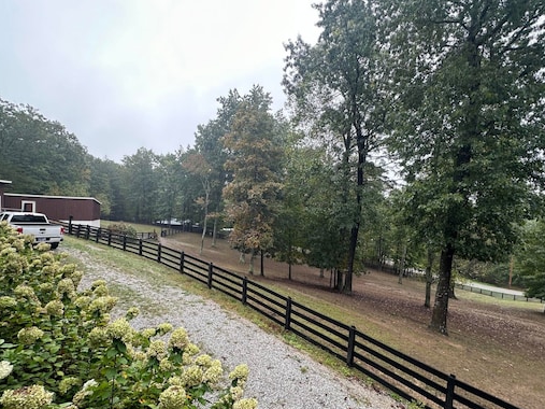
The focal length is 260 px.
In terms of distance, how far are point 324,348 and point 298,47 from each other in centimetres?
1453

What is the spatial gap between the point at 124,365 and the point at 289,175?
1476 cm

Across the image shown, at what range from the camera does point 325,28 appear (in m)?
13.3

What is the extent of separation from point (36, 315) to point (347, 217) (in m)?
12.1

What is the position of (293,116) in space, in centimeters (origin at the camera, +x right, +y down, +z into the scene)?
(134, -500, 1542)

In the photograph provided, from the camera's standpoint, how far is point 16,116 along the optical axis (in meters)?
33.0

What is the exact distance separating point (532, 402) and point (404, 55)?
1168 cm

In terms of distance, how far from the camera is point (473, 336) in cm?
956

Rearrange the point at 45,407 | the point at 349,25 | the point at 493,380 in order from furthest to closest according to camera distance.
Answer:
the point at 349,25, the point at 493,380, the point at 45,407

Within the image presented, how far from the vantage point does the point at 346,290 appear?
14.6 m

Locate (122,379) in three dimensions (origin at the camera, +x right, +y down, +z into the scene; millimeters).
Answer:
(-1184, 1394, 2030)

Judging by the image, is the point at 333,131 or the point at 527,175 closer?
the point at 527,175

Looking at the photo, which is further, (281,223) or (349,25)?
(281,223)

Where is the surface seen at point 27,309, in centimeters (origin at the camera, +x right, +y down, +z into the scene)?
(-258, 113, 284)

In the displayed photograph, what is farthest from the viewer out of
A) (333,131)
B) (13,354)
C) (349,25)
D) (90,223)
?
(90,223)

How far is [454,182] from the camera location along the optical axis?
27.5 feet

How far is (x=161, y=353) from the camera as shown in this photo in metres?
2.33

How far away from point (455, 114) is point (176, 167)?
111 feet

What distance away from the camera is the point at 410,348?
7.40 metres

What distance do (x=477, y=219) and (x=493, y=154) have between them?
6.96 feet

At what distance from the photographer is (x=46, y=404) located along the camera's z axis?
1.44 metres

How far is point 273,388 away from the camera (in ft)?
14.4

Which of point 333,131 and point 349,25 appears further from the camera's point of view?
point 333,131
